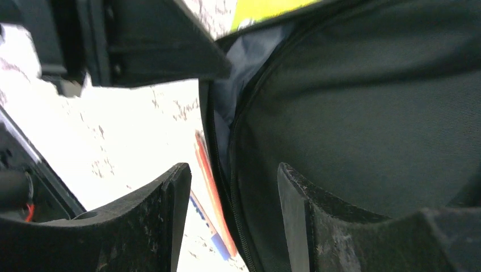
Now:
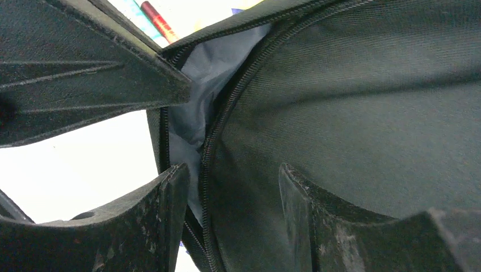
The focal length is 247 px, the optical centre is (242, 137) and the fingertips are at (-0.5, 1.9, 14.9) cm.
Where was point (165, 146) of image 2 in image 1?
[211, 117]
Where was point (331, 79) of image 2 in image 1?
[331, 73]
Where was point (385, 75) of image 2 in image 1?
[370, 70]
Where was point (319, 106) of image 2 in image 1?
[323, 95]
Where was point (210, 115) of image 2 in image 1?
[239, 99]
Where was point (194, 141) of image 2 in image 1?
[227, 119]
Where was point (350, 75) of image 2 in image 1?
[346, 69]
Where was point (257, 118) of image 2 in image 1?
[275, 103]
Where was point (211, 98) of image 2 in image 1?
[242, 86]
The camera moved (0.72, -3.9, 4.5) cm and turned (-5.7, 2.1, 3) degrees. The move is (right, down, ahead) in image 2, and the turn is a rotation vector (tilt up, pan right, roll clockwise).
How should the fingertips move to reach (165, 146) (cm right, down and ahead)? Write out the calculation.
Same point in image 1: (211, 117)
Lens distortion: small
With the camera's turn undone = (211, 117) rotated by (5.7, -2.1, -3) degrees = (200, 94)
Parallax in y = 94 − 146 = -52 px
Pixels from centre = 94 − 137 = -43 px
Depth = (focal length × move down − pixels from centre × move ahead) / parallax = (247 × (-3.9) − (-43) × 4.5) / (-52) = (-963.3 − (-193.5)) / (-52) = -769.8 / (-52) = 14.8 cm
Right of the camera = (x − centre x) × depth / focal length = (165 − 242) × 14.8 / 247 = -4.6 cm
Down from the camera = (y − centre y) × depth / focal length = (146 − 137) × 14.8 / 247 = 0.5 cm
From the fingertips = (right, down, depth) − fingertips = (-4.6, 0.5, 14.8) − (-0.5, 1.9, 14.9) = (-4.1, -1.4, -0.1) cm
Would closing now pinch that exact spot? maybe
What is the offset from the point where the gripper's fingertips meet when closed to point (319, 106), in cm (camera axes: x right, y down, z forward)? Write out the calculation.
Same point in image 1: (323, 95)
Lens distortion: small
With the camera's turn undone = (323, 95) rotated by (5.7, -2.1, -3) degrees = (312, 66)
Parallax in y = 66 − 106 = -40 px
Pixels from centre = 66 − 137 = -71 px
Depth = (focal length × move down − pixels from centre × move ahead) / parallax = (247 × (-3.9) − (-71) × 4.5) / (-40) = (-963.3 − (-319.5)) / (-40) = -643.8 / (-40) = 16.1 cm
Right of the camera = (x − centre x) × depth / focal length = (319 − 242) × 16.1 / 247 = 5.0 cm
Down from the camera = (y − centre y) × depth / focal length = (106 − 137) × 16.1 / 247 = -2.0 cm
From the fingertips = (right, down, depth) − fingertips = (5.0, -2.0, 16.1) − (-0.5, 1.9, 14.9) = (5.5, -3.9, 1.2) cm
Would closing now pinch that exact spot? no
